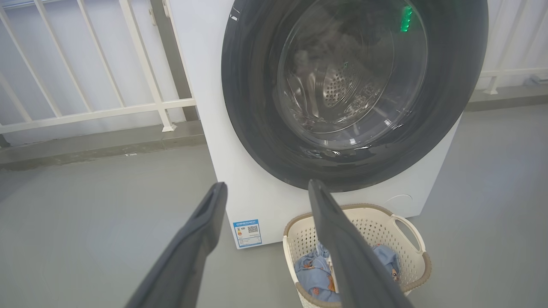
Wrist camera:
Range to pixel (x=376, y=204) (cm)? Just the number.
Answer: 57.2
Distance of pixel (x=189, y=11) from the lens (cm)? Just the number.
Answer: 30.4
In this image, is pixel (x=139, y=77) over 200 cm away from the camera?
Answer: no
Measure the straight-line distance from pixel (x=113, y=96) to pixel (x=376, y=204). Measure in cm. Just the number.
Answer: 117.3
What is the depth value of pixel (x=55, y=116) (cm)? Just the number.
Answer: 98.0
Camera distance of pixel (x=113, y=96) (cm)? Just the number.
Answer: 97.2
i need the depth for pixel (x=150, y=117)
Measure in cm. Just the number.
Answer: 109.1
